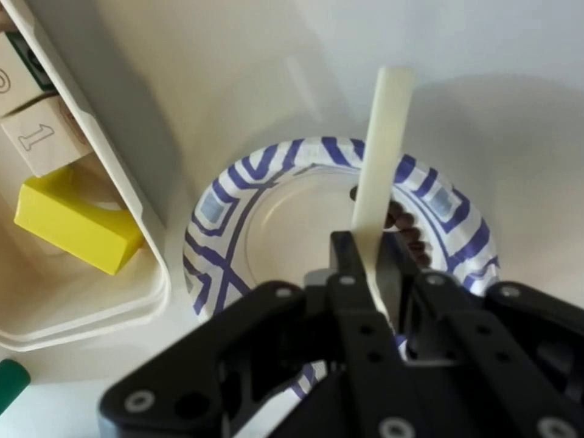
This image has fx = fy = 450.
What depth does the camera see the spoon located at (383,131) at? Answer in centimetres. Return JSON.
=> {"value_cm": 15.7}
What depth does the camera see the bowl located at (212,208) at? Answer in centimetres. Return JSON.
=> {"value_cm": 20.4}
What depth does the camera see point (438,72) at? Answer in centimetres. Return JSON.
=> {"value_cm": 19.7}
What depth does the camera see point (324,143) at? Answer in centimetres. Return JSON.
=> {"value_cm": 17.9}
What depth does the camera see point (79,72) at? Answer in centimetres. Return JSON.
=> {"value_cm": 22.8}
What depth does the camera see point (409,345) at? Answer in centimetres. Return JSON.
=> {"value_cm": 13.4}
